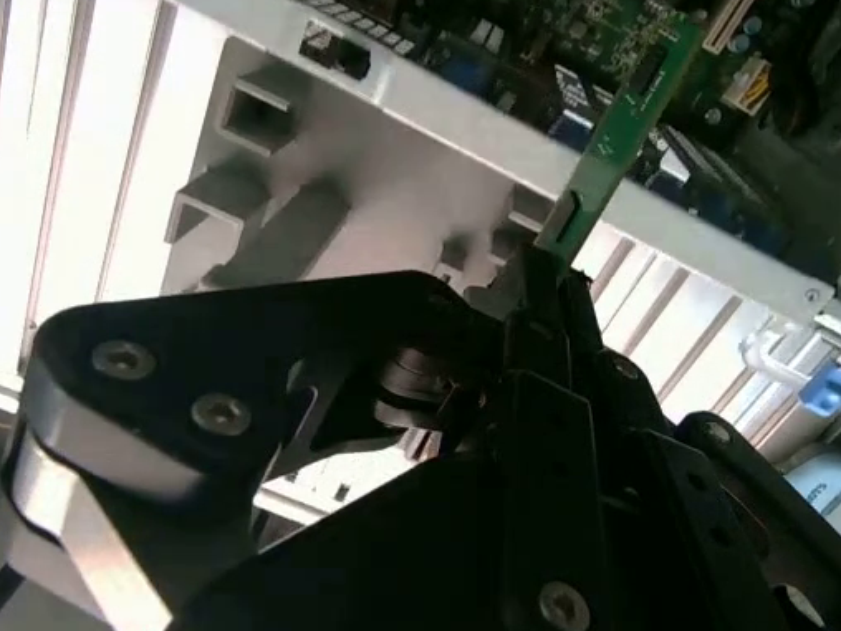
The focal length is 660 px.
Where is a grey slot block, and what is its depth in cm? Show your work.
Location: (259, 115)
Opposite edges: (232, 90), (297, 122)
Size in pixels = sqrt((297 - 232)^2 + (122 - 90)^2) = 72 px
Actual size ≈ 3.8 cm
Distance = focal length * actual size / size in pixels = 660 * 3.8 / 72 = 34.8 cm
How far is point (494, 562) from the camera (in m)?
0.073
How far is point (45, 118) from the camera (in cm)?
36.5
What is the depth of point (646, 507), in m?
0.094
